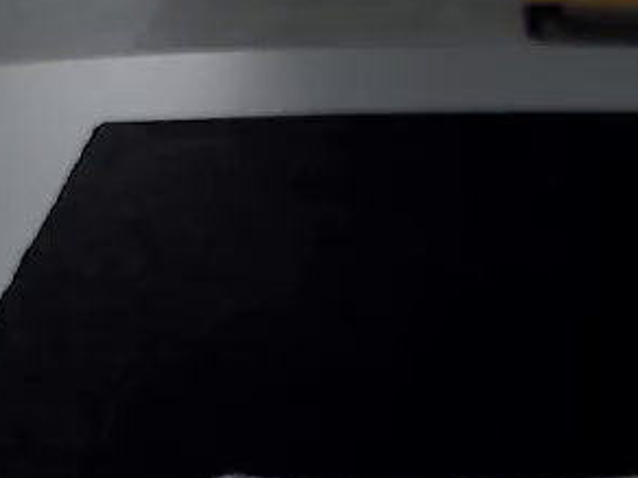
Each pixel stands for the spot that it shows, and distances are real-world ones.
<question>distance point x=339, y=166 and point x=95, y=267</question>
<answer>roughly 19.8 centimetres</answer>
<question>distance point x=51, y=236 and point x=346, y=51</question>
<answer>roughly 45.5 centimetres</answer>
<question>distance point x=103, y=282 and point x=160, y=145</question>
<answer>roughly 22.1 centimetres</answer>
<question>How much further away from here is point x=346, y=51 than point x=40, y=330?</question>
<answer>roughly 49.2 centimetres</answer>
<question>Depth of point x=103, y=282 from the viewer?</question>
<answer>roughly 65.4 centimetres</answer>
